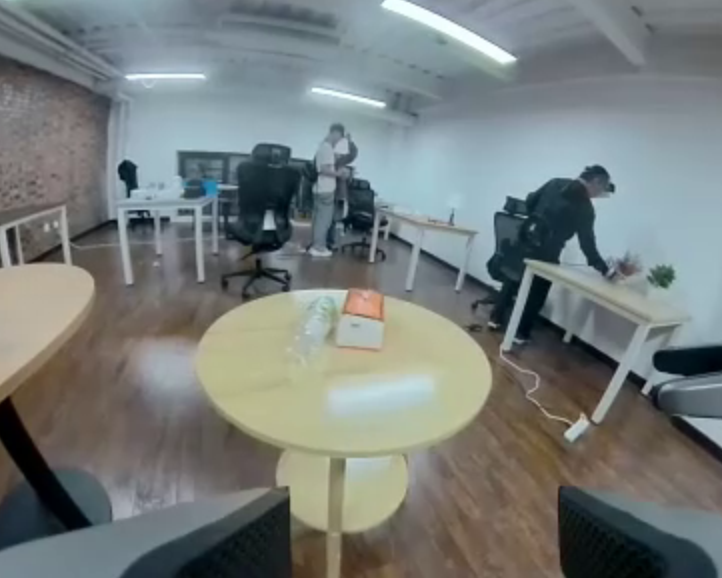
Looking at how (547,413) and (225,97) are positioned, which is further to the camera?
(225,97)

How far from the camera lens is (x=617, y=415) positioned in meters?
1.392

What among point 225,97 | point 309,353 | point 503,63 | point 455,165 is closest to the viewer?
point 309,353

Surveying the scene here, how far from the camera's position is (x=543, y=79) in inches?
104.57

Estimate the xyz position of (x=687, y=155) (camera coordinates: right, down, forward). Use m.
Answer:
(2.315, -1.147, 1.387)

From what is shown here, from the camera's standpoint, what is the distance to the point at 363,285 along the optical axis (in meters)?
3.268

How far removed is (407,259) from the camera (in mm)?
4676

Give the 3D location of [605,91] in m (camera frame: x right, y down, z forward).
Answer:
(2.074, -1.944, 1.993)

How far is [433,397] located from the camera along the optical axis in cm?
47.1

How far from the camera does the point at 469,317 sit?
2778 mm

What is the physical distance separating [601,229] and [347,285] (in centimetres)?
252.1

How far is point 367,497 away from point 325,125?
607.1 cm

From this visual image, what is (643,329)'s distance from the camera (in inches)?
44.27

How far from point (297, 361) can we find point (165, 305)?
232.1cm

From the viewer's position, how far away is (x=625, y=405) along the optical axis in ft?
4.875

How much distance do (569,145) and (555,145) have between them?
18.1cm

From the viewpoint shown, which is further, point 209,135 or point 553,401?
point 209,135

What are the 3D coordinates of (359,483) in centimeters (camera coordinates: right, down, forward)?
(-2.6, 53.2, 74.2)

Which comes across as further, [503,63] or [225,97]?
[225,97]

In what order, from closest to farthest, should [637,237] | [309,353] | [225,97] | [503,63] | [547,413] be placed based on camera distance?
[309,353], [547,413], [637,237], [503,63], [225,97]

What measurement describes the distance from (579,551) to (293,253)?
14.011 feet

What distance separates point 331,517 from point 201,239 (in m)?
2.748

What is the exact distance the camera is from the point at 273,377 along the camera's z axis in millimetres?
489
